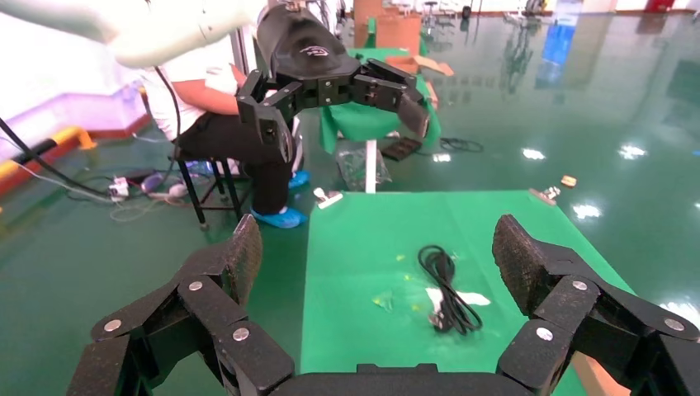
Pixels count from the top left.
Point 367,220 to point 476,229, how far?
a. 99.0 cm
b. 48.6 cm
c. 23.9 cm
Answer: c
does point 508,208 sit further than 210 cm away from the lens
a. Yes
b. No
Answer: b
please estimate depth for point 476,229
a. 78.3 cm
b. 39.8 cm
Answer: a
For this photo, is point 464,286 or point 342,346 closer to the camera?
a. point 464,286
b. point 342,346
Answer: b
